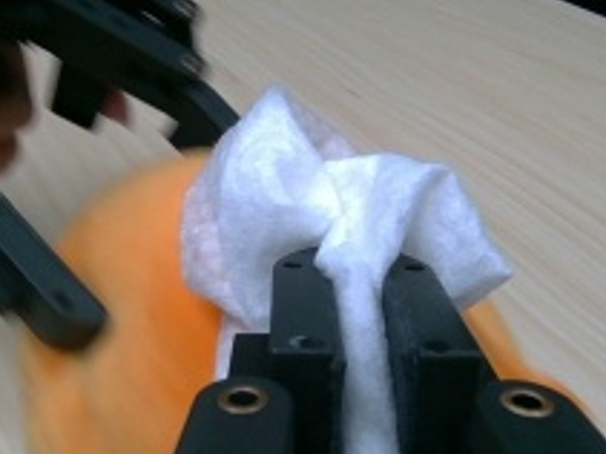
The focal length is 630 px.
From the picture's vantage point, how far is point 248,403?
6.7cm

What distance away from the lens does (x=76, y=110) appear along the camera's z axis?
0.726ft

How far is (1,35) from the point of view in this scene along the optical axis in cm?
17.9

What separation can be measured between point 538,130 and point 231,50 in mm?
221

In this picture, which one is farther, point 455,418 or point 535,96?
point 535,96

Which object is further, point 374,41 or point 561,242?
point 374,41

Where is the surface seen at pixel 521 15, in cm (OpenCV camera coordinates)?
(17.8, -17.2, 52.2)

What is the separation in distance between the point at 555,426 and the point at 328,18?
1.596 ft

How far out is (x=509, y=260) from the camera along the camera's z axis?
0.958 feet

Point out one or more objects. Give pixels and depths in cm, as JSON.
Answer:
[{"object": "bunched white wipe", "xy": [328, 202], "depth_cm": 9.6}]

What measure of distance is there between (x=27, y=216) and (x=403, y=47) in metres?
0.294

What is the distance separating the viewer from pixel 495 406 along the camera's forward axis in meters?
0.067

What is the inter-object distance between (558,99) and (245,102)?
203 millimetres

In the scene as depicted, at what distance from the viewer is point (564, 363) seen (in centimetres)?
24.6

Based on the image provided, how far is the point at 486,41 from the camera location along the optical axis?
0.481 metres

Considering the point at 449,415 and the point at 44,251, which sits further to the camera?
the point at 44,251

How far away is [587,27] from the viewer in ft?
1.663

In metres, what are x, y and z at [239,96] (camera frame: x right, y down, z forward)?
(-0.041, -0.084, 0.407)
